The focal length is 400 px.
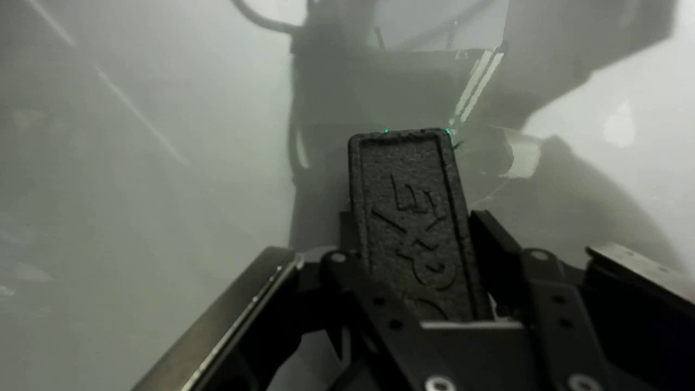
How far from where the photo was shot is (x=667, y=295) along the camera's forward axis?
0.104m

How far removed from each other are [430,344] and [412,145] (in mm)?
121

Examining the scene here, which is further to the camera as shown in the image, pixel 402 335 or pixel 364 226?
pixel 364 226

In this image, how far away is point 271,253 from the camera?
12.2 centimetres

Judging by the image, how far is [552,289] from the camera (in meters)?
0.100

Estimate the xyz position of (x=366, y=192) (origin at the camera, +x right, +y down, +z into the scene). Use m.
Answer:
(0.008, -0.002, 0.174)

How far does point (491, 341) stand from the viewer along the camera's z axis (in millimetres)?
90

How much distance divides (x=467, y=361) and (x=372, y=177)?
0.341 feet

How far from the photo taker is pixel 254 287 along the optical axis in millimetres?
106

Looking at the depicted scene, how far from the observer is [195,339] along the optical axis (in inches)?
3.45

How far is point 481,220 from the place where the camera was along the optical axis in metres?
0.156

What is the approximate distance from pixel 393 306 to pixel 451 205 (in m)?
0.085

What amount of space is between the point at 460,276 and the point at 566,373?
7.8 centimetres

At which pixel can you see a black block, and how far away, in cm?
[408, 185], 17.5 cm

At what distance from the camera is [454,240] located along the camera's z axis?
0.158 metres

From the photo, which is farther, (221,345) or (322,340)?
(322,340)

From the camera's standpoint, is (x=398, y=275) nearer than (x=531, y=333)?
No

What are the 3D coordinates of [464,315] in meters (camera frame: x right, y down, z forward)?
(0.041, 0.042, 0.141)
